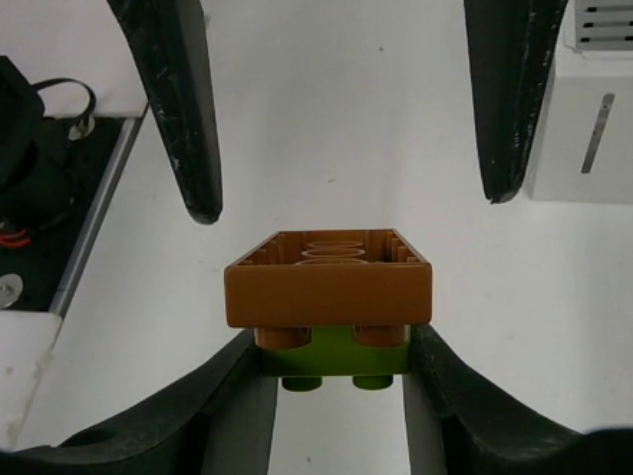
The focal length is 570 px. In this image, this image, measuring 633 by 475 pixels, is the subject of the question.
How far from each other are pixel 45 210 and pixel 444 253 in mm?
325

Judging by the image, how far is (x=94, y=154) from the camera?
0.536m

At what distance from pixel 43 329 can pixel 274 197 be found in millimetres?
207

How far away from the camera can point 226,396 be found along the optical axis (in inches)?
3.68

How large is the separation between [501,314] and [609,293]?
0.243 feet

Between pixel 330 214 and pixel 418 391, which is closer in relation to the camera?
pixel 418 391

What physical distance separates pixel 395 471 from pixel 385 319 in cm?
28.8

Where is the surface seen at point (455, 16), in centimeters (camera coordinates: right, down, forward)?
(13.3, -21.0, 53.5)

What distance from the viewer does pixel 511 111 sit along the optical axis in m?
0.117

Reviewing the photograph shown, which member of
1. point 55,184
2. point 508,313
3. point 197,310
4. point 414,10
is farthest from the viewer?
point 414,10

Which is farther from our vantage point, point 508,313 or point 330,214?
point 330,214

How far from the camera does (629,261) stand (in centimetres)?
37.6

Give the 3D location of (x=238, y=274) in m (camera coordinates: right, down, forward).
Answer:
(-0.012, 0.006, 0.089)

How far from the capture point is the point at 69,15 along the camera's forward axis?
66.4 centimetres

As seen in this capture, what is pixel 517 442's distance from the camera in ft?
0.220

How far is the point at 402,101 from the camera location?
0.496m

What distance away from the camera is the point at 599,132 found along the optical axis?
0.341 m

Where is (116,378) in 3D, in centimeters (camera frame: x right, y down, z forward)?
(-14.5, 10.3, 42.1)

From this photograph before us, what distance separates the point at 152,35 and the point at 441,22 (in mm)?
483

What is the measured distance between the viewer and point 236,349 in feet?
0.390

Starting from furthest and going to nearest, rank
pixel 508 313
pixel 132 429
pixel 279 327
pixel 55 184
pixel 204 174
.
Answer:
1. pixel 55 184
2. pixel 508 313
3. pixel 204 174
4. pixel 279 327
5. pixel 132 429

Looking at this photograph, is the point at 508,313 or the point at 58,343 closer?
the point at 508,313

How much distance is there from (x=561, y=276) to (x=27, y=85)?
40.4 cm
